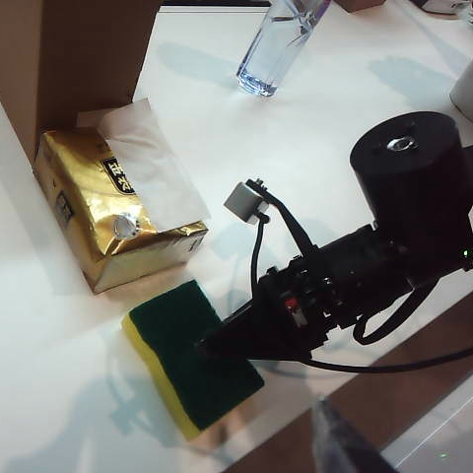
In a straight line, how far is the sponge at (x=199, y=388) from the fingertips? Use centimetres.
Measured from the fingertips, the sponge at (x=199, y=388) is 24.9 cm away.
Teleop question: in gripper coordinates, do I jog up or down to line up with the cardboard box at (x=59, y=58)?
For pointing at the cardboard box at (x=59, y=58), the required vertical shift in the end effector's frame is up.
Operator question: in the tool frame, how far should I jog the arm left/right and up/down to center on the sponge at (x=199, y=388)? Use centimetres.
To center the sponge at (x=199, y=388) on the tool axis, the gripper moves 2.0 cm right and 17.9 cm down.
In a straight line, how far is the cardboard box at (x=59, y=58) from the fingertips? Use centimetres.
Measured from the fingertips, the cardboard box at (x=59, y=58) is 30.7 cm away.
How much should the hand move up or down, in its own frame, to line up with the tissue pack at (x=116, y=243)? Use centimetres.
The gripper's vertical error to the tissue pack at (x=116, y=243), expressed in its own frame, is 9.1 cm down.
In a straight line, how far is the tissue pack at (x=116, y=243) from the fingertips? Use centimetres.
Measured from the fingertips, the tissue pack at (x=116, y=243) is 25.3 cm away.
